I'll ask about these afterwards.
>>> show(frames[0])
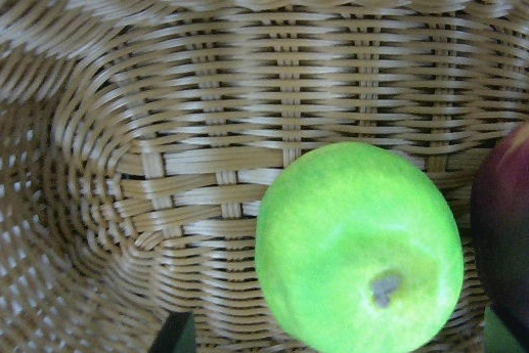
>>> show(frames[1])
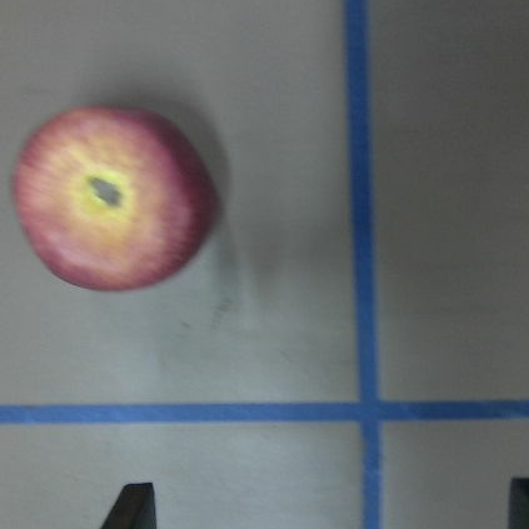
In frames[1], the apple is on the left.
